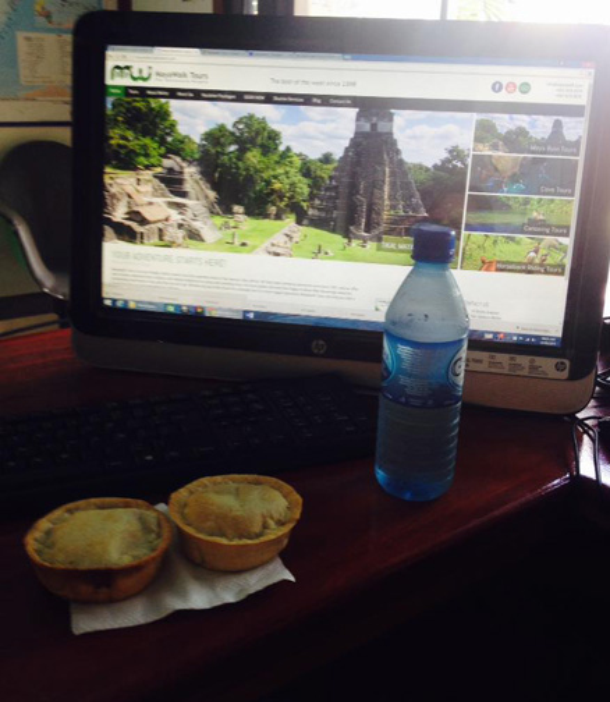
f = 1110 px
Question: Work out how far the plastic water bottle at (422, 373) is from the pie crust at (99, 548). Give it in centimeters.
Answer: approximately 26.4 cm

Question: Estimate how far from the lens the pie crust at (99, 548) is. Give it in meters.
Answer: approximately 0.723 m

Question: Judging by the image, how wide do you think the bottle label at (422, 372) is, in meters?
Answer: approximately 0.060 m

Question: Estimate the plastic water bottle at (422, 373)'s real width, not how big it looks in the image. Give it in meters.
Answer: approximately 0.059 m

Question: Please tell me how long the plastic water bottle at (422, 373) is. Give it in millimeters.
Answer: approximately 208 mm

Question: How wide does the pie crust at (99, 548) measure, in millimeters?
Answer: approximately 94 mm

